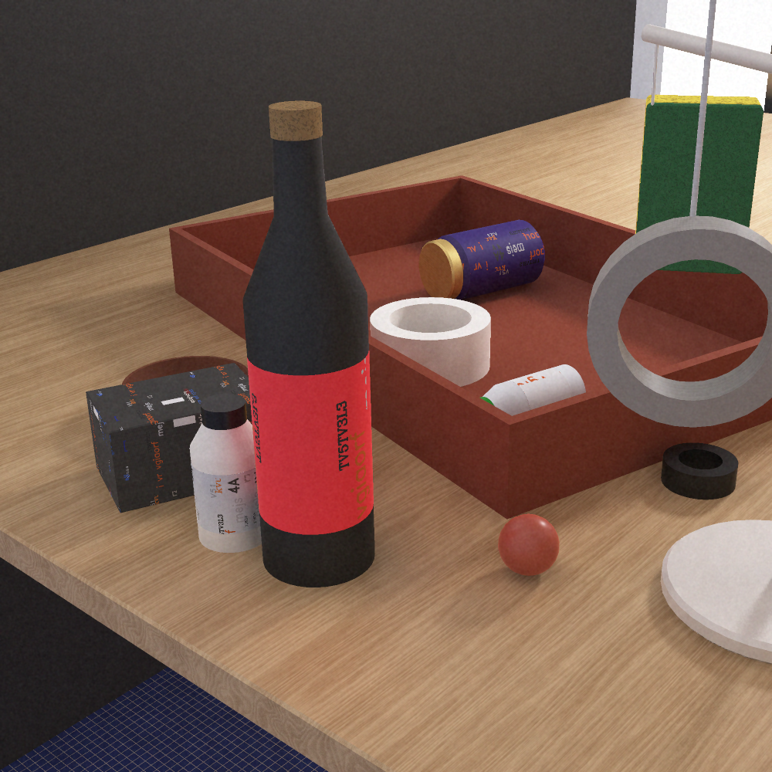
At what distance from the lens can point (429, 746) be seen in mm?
586

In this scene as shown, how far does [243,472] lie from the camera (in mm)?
740

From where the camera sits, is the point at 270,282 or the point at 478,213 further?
the point at 478,213

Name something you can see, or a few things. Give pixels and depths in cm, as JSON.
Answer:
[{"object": "jar", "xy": [482, 260], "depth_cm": 117.1}, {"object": "ball", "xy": [528, 544], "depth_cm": 70.6}]

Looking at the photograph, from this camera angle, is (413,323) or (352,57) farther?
(352,57)

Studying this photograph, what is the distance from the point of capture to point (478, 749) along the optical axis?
583 millimetres

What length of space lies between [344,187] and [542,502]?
967 mm

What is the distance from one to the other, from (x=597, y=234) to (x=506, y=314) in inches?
5.91

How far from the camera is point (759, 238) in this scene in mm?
548

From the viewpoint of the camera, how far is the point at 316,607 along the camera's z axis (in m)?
0.702

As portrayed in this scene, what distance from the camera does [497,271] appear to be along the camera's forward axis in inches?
46.60

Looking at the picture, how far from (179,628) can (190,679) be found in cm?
3.2

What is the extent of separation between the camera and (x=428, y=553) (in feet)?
2.480

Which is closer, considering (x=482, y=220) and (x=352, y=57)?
(x=482, y=220)

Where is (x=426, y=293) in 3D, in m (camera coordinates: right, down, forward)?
(0.045, -0.102, 1.227)

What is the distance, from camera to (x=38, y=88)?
4.315 ft

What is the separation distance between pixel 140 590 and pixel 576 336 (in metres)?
0.547

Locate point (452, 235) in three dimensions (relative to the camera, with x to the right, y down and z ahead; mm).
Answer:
(70, -160, 1182)
